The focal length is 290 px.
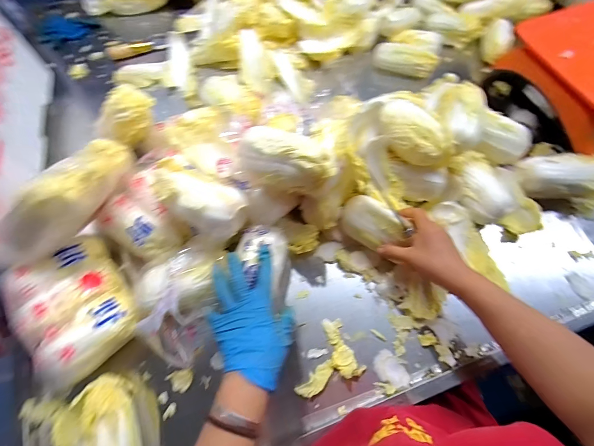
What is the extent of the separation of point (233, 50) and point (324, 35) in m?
0.20

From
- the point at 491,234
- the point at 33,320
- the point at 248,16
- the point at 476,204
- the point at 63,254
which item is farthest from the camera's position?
the point at 248,16

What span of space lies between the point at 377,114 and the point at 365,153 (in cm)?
5.7

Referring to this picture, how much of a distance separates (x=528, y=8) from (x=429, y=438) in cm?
81.8

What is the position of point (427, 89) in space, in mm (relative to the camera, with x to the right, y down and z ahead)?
(277, -282, 607)

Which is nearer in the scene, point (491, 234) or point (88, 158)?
point (88, 158)

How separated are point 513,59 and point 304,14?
433 mm

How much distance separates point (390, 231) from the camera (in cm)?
42.5

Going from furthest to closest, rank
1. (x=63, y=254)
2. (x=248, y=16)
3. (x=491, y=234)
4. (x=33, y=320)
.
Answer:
1. (x=248, y=16)
2. (x=491, y=234)
3. (x=63, y=254)
4. (x=33, y=320)

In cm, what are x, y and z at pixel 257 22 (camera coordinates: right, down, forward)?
(-8.5, -42.8, 61.2)

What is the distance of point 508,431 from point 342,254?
0.29 m

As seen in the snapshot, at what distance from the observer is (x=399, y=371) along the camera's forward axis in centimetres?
40.8

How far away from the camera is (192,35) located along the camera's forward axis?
0.68m

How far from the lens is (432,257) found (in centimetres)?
38.7

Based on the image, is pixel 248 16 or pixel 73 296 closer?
pixel 73 296

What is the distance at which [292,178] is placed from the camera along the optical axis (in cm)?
35.8

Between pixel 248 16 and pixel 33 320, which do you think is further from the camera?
pixel 248 16

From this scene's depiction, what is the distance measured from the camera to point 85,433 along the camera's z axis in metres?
0.34

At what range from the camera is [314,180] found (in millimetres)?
348

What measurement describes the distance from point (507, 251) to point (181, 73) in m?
0.72

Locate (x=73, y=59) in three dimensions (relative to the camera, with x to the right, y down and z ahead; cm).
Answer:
(-50.9, -37.1, 65.2)

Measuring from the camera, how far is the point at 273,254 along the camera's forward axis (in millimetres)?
405

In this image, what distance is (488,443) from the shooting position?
20.4 centimetres
